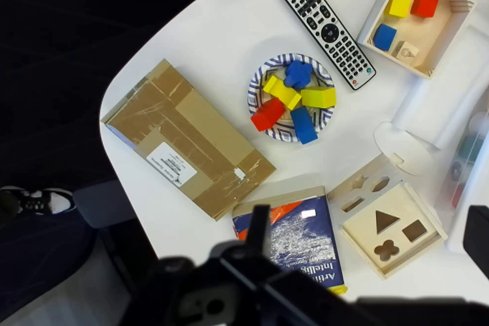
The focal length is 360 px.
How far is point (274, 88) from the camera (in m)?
0.62
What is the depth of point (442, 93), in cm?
66.0
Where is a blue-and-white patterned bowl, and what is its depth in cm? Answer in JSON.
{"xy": [282, 131], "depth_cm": 64.7}
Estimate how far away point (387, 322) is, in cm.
8.9
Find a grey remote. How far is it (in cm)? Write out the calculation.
Location: (321, 21)
Opposite edges: (320, 45), (344, 27)
Size in the image = √((344 - 320)² + (45 - 27)²) = 30 px
Real size ≈ 4.9 cm
Depth = focal length · real size / size in the image = 360 · 4.9 / 30 = 58.8 cm
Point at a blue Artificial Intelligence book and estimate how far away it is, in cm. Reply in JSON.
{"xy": [303, 238], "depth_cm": 73.0}
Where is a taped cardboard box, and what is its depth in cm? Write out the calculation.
Location: (164, 119)
Opposite edges: (132, 89), (243, 198)
Size in the image = √((243 - 132)² + (198 - 89)²) = 156 px
Real size ≈ 25.7 cm
Depth = focal length · real size / size in the image = 360 · 25.7 / 156 = 59.3 cm
